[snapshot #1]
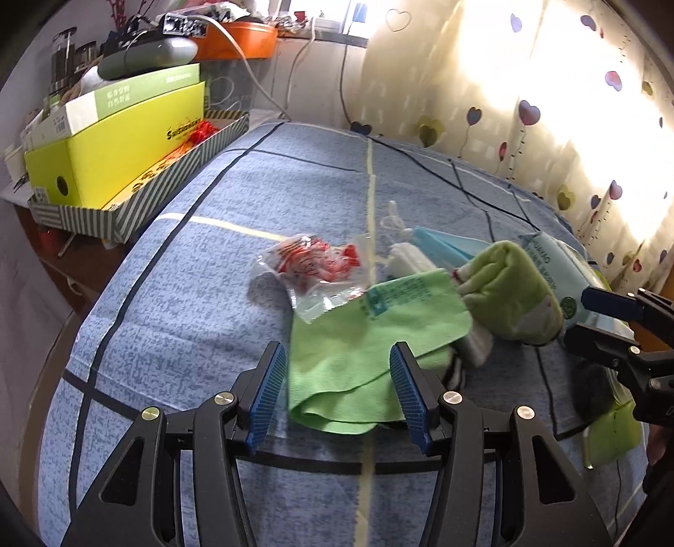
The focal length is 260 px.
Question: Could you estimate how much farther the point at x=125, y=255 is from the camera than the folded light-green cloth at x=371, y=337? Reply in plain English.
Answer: It's 0.024 m farther away.

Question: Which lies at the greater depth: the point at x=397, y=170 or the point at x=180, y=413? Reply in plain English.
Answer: The point at x=397, y=170 is the farther one.

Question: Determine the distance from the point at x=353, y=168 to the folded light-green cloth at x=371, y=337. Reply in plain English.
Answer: Close to 0.257 m.

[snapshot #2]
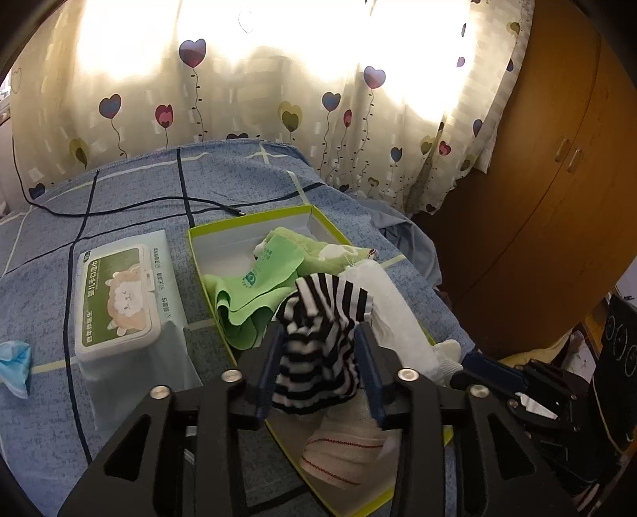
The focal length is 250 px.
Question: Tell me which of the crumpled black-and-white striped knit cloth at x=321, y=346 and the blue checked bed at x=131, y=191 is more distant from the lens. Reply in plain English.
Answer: The blue checked bed is further.

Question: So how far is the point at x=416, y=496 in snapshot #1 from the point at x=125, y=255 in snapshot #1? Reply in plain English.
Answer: Straight line: 0.278 m.

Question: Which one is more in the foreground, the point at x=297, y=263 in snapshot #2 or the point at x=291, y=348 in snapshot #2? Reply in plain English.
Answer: That's the point at x=291, y=348 in snapshot #2.

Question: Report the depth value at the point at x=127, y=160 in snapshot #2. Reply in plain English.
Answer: Its depth is about 0.314 m.

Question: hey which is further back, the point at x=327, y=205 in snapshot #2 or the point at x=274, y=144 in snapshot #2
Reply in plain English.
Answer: The point at x=274, y=144 in snapshot #2.

